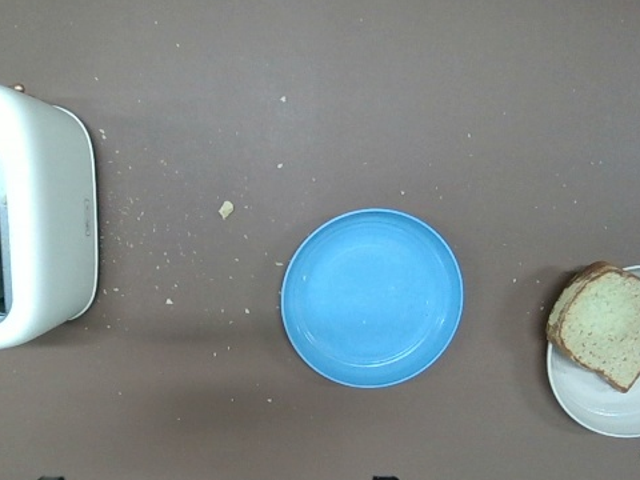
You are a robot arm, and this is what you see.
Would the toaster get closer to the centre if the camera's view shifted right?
no

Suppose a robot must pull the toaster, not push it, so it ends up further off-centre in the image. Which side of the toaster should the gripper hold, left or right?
left

